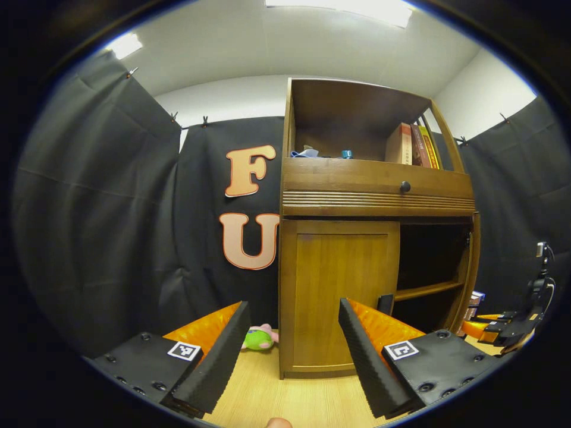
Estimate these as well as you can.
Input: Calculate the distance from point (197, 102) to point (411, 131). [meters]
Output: 1.930
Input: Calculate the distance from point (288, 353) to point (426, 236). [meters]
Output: 0.695
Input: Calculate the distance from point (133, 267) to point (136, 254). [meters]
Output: 0.066
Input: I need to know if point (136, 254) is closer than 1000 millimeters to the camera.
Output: yes
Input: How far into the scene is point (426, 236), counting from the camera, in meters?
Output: 0.615
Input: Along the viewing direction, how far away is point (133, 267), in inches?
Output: 23.3
